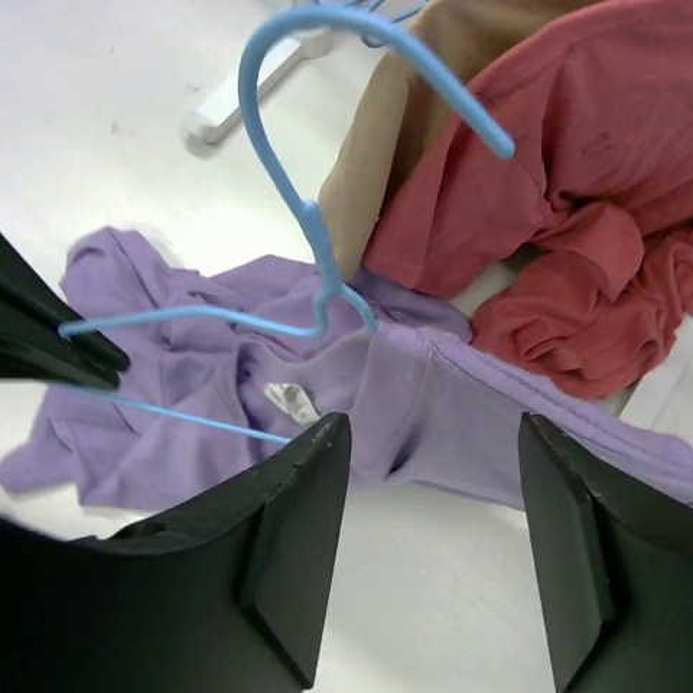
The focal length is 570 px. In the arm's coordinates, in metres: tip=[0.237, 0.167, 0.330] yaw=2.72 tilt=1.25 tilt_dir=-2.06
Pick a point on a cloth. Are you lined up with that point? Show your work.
Cloth: at (673, 123)
Going straight down, the gripper lands at: (368, 525)
Error right in the image ≈ 0.182 m
Error up in the image ≈ 0.241 m
Image right, in the arm's axes = (cos(yaw), sin(yaw)) = (cos(2.72), sin(2.72)) = (-0.912, 0.409)
Image up, in the arm's axes = (-sin(yaw), cos(yaw)) = (-0.409, -0.912)
Move = error right × image right + error up × image up = 0.182 × (-0.912, 0.409) + 0.241 × (-0.409, -0.912) = (-0.265, -0.145) m
Target = tip + move = (0.237, 0.167) + (-0.265, -0.145) = (-0.028, 0.022) m
Length of the move = √((-0.265)² + (-0.145)²) = 0.302 m
Lined up (within 0.02 m)? 0.302 ≥ 0.02, so no
